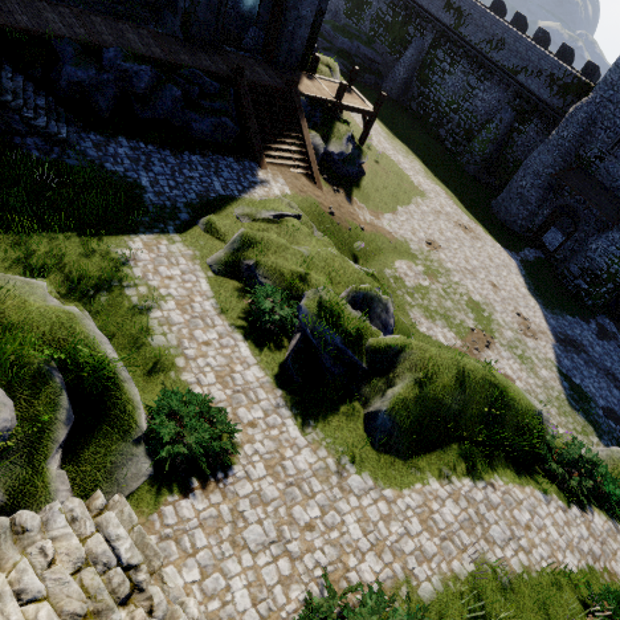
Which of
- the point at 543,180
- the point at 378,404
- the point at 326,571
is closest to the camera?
the point at 326,571

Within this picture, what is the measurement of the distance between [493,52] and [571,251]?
1939cm

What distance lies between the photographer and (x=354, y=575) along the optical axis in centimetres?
820

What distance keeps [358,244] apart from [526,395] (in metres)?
11.0

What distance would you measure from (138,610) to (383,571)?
15.7ft

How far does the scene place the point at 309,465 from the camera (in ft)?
32.3

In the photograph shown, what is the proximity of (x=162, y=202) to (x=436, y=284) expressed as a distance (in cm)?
1440

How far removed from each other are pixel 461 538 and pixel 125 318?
10.2 meters

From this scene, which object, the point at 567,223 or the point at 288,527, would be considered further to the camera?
the point at 567,223

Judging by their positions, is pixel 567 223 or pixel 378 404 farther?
pixel 567 223

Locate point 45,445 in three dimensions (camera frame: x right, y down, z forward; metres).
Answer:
(-4.21, 2.22, 7.08)

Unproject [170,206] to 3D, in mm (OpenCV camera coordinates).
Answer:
(-4884, -3606, 16159)

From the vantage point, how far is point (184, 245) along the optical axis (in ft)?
48.5

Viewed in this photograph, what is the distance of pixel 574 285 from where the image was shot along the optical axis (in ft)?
101

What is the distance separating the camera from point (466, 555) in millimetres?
9215

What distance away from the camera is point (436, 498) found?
10149 millimetres

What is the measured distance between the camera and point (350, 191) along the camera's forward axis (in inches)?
1018

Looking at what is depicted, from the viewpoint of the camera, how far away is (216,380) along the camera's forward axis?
36.0ft

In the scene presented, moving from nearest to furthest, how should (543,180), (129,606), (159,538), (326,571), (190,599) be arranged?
(129,606), (190,599), (159,538), (326,571), (543,180)

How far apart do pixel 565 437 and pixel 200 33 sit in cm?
2499

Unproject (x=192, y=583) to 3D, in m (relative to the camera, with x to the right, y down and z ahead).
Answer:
(-2.03, 4.79, 7.18)

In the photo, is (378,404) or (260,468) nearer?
(260,468)

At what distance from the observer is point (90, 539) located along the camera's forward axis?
678 cm
